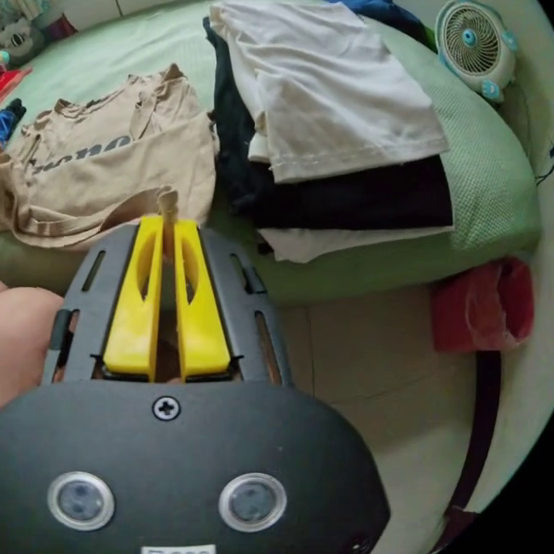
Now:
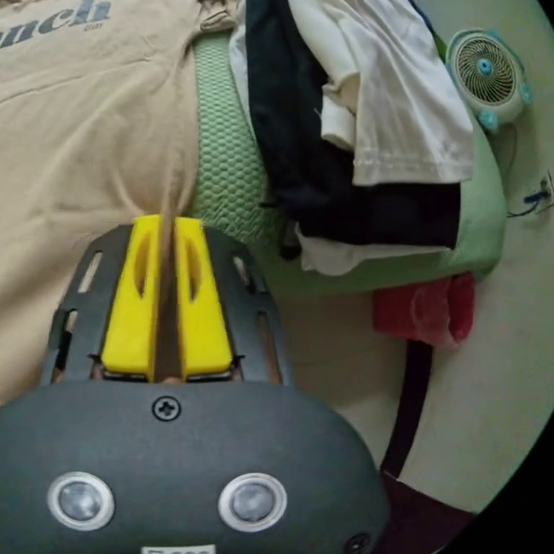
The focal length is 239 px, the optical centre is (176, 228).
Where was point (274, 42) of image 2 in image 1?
[229, 106]
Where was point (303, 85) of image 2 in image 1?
[241, 130]
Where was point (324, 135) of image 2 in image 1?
[250, 158]
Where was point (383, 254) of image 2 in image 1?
[360, 240]
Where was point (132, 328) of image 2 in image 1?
moved
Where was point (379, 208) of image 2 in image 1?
[313, 196]
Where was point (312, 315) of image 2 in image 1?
[367, 344]
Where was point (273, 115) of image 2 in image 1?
[229, 156]
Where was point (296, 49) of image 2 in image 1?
[239, 107]
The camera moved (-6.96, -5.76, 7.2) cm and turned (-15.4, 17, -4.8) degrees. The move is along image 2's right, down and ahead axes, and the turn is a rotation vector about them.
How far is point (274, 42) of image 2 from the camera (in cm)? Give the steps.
Same point in image 1: (229, 106)
Lens distortion: too large to triangulate
Estimated depth ≈ 14.2 cm
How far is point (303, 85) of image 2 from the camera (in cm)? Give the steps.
Same point in image 1: (241, 130)
Lens distortion: too large to triangulate
Estimated depth ≈ 12.5 cm
